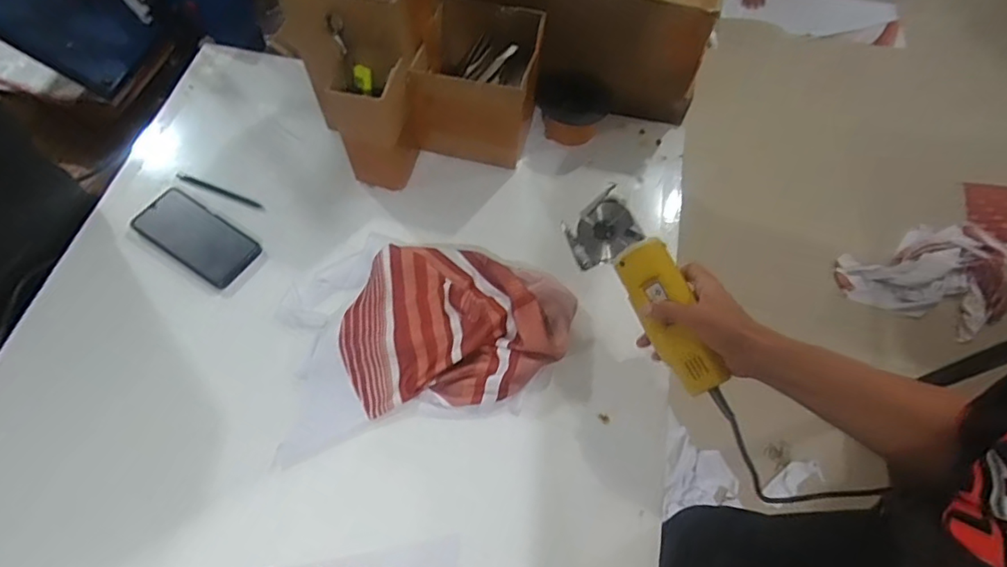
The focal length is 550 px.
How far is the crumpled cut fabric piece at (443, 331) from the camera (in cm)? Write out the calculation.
Edges: (338, 331), (570, 331)
Actual size across the view ≈ 29.1 cm
Size in pixels = 570 - 338 = 232 px
Distance from the camera = focal length · actual size / size in pixels = 550 · 29.1 / 232 = 69.0 cm
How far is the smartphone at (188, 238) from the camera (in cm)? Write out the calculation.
Edges: (150, 204), (244, 271)
Actual size across the view ≈ 15.6 cm
Size in pixels = √((244 - 150)² + (271 - 204)²) = 115 px
Distance from the camera = focal length · actual size / size in pixels = 550 · 15.6 / 115 = 74.6 cm
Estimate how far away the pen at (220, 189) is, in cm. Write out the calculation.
Edges: (176, 174), (264, 209)
Actual size across the view ≈ 13.6 cm
Size in pixels = √((264 - 176)² + (209 - 174)²) = 95 px
Distance from the camera = focal length · actual size / size in pixels = 550 · 13.6 / 95 = 78.7 cm
